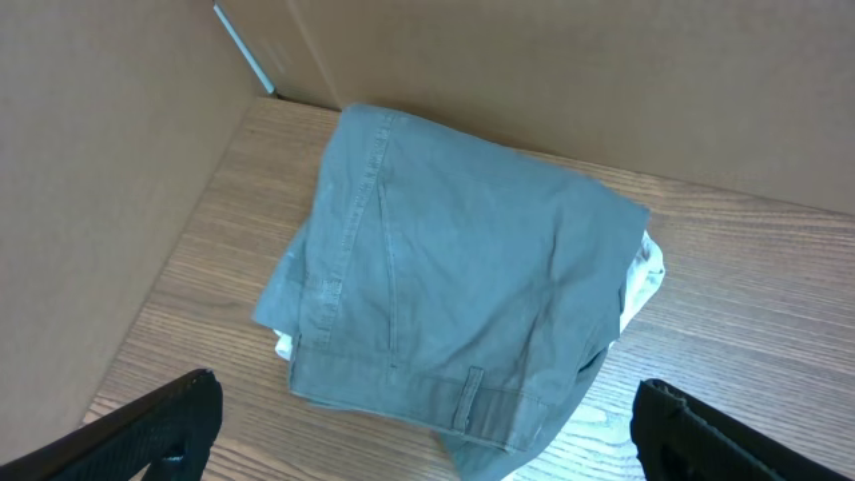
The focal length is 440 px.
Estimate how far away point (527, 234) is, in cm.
34.6
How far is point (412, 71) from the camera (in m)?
0.418
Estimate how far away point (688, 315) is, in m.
0.413
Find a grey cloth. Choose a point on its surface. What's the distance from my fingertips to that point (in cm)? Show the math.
Where the fingertips would meet: pixel (425, 395), depth ~ 9.5 cm
Grey cloth: pixel (464, 246), depth ~ 34.9 cm
Ahead = object depth - fingertip depth = 34.9 - 9.5 = 25.4 cm
Right of the fingertips ~ 2.9 cm
Down from the fingertips ~ -3.0 cm
Straight-line distance = sqrt(ahead**2 + right**2 + down**2) = sqrt(25.4**2 + 2.9**2 + (-3.0)**2) = 25.7 cm
